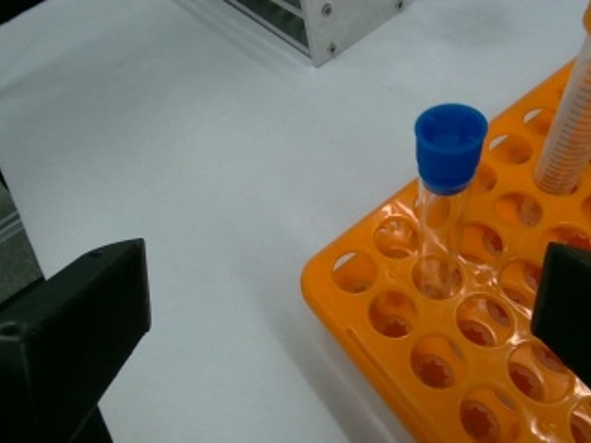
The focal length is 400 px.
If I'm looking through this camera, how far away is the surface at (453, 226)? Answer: About 4.9 inches.
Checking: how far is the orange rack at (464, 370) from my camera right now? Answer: About 5.3 inches.
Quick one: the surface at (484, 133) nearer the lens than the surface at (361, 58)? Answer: Yes.
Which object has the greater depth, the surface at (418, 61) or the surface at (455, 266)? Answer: The surface at (418, 61).
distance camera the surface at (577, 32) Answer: About 10.6 inches.
